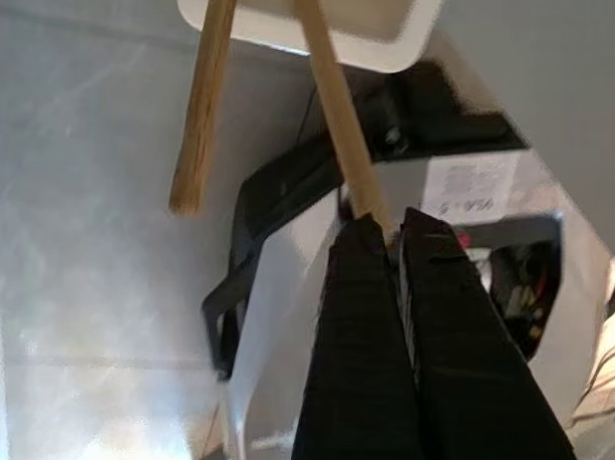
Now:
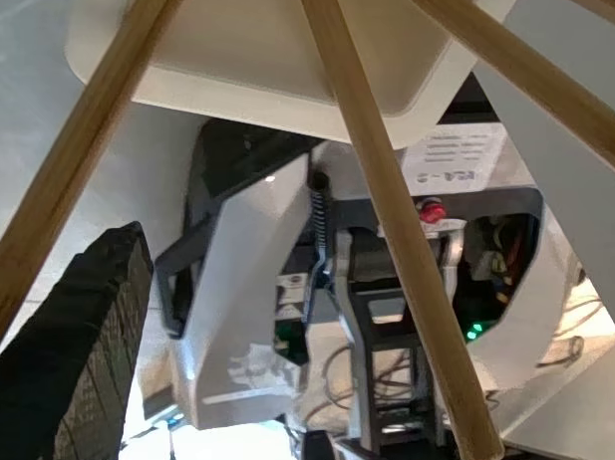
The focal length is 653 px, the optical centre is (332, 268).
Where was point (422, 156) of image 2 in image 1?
[442, 187]
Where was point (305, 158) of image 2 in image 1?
[335, 195]
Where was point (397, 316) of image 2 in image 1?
hidden
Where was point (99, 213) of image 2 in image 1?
[151, 274]
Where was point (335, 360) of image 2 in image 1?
hidden
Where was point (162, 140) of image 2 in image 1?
[208, 201]
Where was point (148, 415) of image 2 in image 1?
out of view
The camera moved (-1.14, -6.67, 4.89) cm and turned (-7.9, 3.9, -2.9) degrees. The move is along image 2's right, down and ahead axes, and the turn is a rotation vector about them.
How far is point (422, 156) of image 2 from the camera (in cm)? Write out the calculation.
In image 1: (442, 187)
Lens distortion: small
Corrected for the turn = (442, 187) rotated by (7.9, -3.9, 2.9) degrees = (405, 99)
Shift in y = 99 - 156 = -57 px
Pixels from centre = 99 - 268 = -169 px
Depth = (focal length × move down - pixels from centre × move ahead) / shift = (653 × (-6.67) - (-169) × 4.89) / (-57) = (-4355.51 - (-826.41)) / (-57) = -3529.1 / (-57) = 61.9 cm
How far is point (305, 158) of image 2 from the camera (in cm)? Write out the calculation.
In image 1: (335, 195)
Lens distortion: small
Corrected for the turn = (335, 195) rotated by (7.9, -3.9, 2.9) degrees = (296, 101)
Shift in y = 101 - 158 = -57 px
Pixels from centre = 101 - 268 = -167 px
Depth = (focal length × move down - pixels from centre × move ahead) / shift = (653 × (-6.67) - (-167) × 4.89) / (-57) = (-4355.51 - (-816.63)) / (-57) = -3538.88 / (-57) = 62.1 cm
